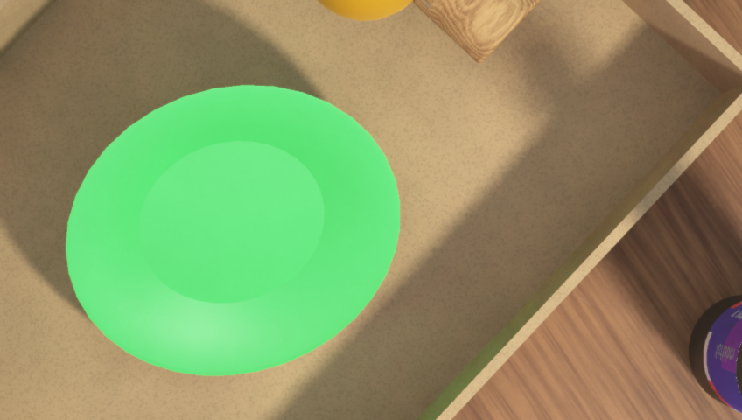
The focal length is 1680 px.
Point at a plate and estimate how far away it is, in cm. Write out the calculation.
Pixel: (233, 230)
Endpoints: (71, 278), (395, 181)
Size in pixels = sqrt((395 - 71)^2 + (278 - 181)^2) = 338 px
True size: about 16.7 cm
Depth = focal length * true size / size in pixels = 1680 * 16.7 / 338 = 83.0 cm
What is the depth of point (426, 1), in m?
0.822
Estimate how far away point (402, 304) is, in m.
0.881
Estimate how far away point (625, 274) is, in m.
0.884
